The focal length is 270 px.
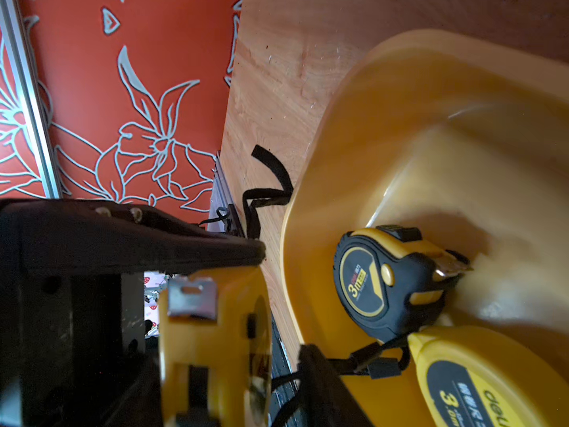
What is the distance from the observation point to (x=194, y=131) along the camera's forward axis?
669 mm

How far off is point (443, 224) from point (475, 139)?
44 mm

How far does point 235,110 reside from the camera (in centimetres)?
56.3

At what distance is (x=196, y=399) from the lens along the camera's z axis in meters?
0.06

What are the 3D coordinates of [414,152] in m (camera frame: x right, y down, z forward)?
(0.080, -0.036, 0.182)

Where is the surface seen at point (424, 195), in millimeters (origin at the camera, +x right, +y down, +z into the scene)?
(84, -11, 178)

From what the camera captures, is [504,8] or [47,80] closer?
[504,8]

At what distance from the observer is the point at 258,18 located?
433 mm

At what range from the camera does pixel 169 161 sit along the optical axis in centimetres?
69.1

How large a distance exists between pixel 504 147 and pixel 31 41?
0.73 m

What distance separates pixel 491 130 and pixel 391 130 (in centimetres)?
4.4

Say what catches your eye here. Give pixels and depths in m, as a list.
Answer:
- yellow tape measure (213, 360): 0.062 m
- black-and-yellow tape measure (390, 282): 0.151 m
- all-yellow tape measure (497, 393): 0.113 m
- storage box (406, 79): 0.135 m

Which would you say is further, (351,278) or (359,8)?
(359,8)

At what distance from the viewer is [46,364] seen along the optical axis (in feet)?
0.26

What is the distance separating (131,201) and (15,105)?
32.1 cm

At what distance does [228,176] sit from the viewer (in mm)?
619

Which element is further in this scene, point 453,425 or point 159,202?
point 159,202

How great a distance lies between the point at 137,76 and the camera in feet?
1.82
